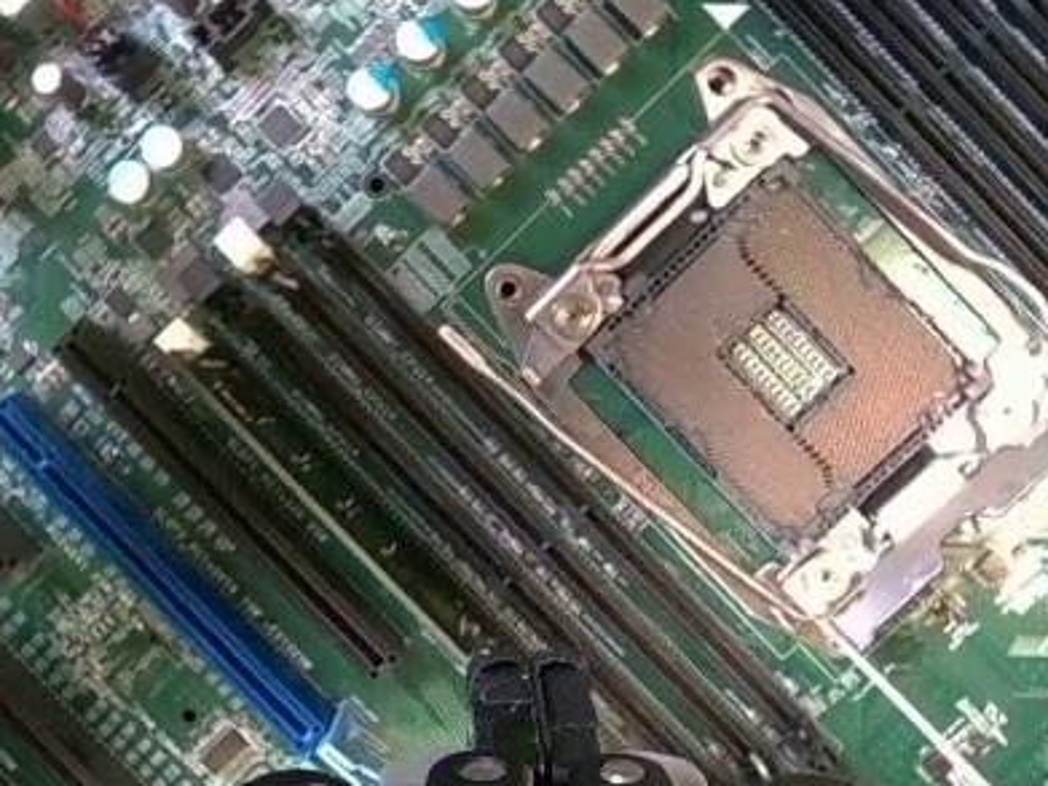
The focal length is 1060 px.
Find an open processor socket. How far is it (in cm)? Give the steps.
Location: (800, 366)
Edges: (630, 210), (970, 518)
Size in pixels = √((970 − 630)² + (518 − 210)²) = 459 px
True size ≈ 8.4 cm
Depth = focal length × true size ÷ size in pixels = 1060 × 8.4 ÷ 459 = 19.4 cm
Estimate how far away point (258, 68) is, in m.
0.20
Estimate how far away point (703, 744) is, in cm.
20.6
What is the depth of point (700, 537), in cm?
19.7
